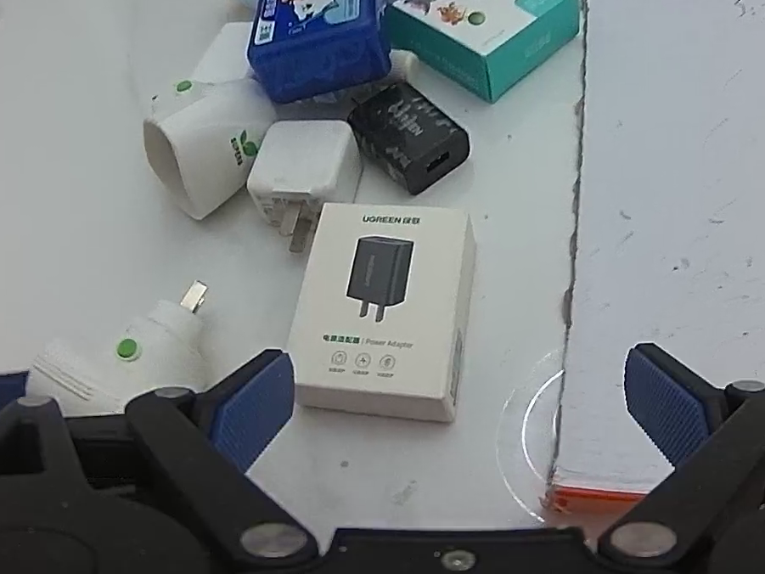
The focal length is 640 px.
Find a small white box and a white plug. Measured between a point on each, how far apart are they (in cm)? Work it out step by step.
Small white box: pixel (376, 335), depth ≈ 20.6 cm
White plug: pixel (306, 166), depth ≈ 25.3 cm
Gap across the image ≈ 6.8 cm
Depth gap = 25.3 - 20.6 = 4.7 cm
Total distance = sqrt(gap across the image^2 + depth gap^2) = sqrt(6.8^2 + 4.7^2) = 8.3 cm
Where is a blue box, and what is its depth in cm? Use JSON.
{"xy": [319, 9], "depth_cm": 25.9}
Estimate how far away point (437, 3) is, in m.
0.303
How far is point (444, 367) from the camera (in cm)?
19.8
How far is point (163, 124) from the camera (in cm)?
23.9
